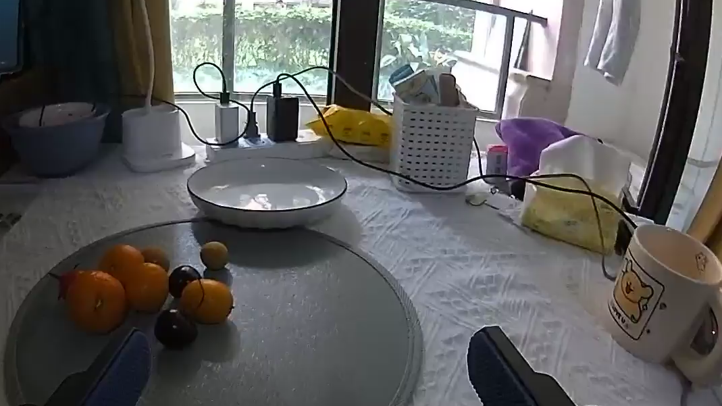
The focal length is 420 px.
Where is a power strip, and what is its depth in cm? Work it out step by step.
Pixel: (311, 146)
Endpoints: (207, 148), (331, 142)
Size in the image = √((331 − 207)² + (148 − 142)²) = 124 px
Physical size ≈ 18.9 cm
Distance = focal length × physical size / size in the image = 420 × 18.9 / 124 = 64.0 cm
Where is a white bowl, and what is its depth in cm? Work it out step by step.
Pixel: (273, 192)
Endpoints: (188, 191), (342, 195)
Size in the image = √((342 − 188)² + (195 − 191)²) = 154 px
Physical size ≈ 17.0 cm
Distance = focal length × physical size / size in the image = 420 × 17.0 / 154 = 46.4 cm
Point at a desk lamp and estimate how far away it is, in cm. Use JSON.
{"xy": [152, 142], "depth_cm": 58.3}
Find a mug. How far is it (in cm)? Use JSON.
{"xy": [652, 317], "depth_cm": 22.8}
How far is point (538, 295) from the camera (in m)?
0.33
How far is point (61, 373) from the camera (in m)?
0.23
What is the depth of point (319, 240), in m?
0.41
